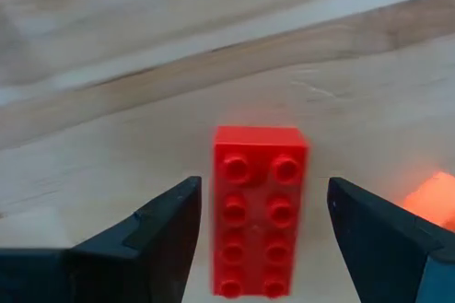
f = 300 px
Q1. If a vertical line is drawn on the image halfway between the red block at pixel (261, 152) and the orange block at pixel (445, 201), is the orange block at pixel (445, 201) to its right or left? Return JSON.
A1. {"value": "right"}

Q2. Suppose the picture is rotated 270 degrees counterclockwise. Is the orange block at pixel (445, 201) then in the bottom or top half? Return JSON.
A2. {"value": "bottom"}

